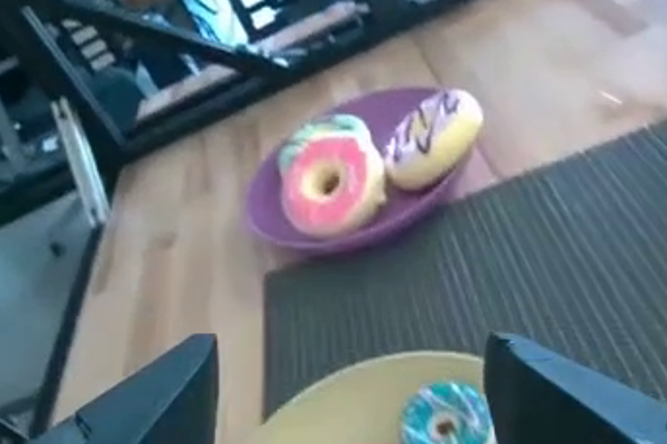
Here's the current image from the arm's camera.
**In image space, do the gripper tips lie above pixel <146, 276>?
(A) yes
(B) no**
B

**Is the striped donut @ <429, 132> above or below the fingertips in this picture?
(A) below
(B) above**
B

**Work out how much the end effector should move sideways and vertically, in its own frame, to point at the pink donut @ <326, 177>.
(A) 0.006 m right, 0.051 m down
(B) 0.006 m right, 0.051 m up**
A

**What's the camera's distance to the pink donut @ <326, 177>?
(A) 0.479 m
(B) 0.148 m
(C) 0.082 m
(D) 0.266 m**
A

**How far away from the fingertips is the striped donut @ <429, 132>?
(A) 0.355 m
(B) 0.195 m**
A

